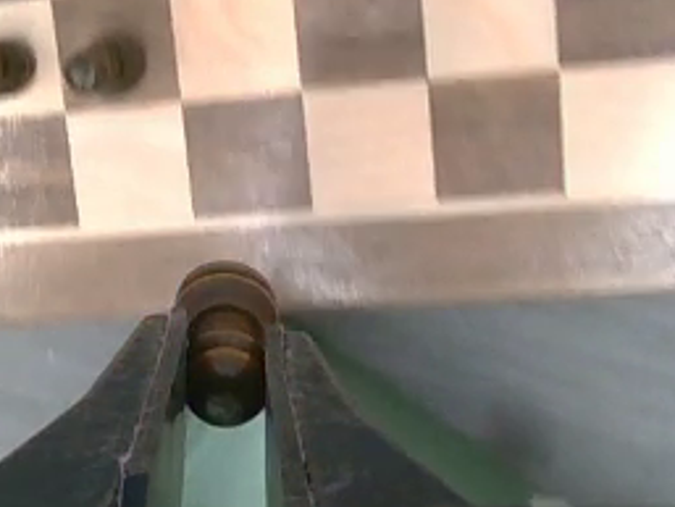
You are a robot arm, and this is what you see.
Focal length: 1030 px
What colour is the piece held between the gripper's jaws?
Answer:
Dark brown
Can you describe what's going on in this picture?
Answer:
A gripper is holding a dark brown chess piece between its two jaws, just beside the edge of a chessboard. Two more dark pieces stand on the board at the upper left, while the other visible squares are empty. The board rests on a grayish surface.
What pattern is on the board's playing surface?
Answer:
It has a checkered pattern of alternating light and dark squares.
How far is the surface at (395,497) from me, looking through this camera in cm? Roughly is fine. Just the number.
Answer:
9
